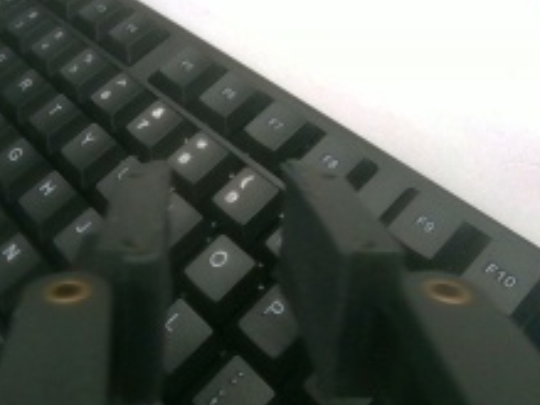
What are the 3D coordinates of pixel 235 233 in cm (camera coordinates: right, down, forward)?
(-0.9, 0.8, 14.0)

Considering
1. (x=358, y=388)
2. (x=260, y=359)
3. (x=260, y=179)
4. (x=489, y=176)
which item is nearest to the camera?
(x=358, y=388)

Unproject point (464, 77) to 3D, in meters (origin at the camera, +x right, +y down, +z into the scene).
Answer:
(0.064, -0.042, 0.190)

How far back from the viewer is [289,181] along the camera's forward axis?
96 millimetres

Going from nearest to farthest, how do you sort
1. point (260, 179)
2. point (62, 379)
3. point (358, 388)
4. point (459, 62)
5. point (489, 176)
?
point (62, 379), point (358, 388), point (260, 179), point (489, 176), point (459, 62)

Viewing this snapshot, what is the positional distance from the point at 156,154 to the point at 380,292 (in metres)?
0.093

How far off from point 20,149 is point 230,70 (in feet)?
0.229

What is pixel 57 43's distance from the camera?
0.581 feet

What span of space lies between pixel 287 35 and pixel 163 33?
0.165 feet

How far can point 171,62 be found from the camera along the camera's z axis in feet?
0.550

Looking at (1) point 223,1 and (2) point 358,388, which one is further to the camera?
(1) point 223,1

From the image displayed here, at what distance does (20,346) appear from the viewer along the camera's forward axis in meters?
0.058

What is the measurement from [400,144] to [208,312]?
0.085 meters

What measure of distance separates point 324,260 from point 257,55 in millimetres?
135

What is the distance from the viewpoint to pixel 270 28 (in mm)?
208

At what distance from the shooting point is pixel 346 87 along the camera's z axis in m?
0.190

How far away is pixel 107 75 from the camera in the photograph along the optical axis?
170 millimetres

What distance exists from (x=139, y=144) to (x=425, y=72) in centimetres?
10.2

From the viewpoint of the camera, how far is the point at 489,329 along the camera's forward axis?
6.7cm

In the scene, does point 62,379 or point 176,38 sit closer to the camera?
point 62,379

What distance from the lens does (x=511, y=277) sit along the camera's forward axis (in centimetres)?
12.9

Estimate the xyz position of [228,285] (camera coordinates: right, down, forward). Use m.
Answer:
(-0.010, 0.020, 0.130)

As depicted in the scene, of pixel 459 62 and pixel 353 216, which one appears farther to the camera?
pixel 459 62
